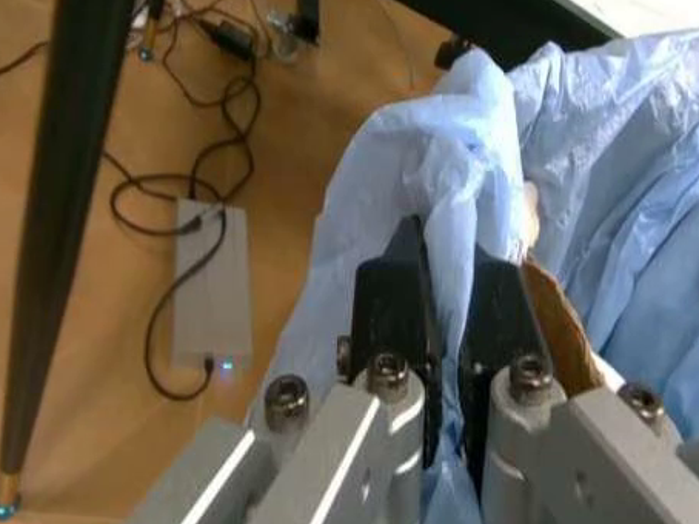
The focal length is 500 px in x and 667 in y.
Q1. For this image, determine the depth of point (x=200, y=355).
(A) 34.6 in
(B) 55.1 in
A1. (A)

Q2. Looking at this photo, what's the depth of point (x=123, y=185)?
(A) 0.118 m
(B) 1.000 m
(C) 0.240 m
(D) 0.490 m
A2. (B)

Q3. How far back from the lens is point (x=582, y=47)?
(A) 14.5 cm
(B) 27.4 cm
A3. (B)

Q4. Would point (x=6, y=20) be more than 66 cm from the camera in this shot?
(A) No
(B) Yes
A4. (B)

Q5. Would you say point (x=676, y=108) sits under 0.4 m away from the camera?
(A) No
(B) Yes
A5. (B)

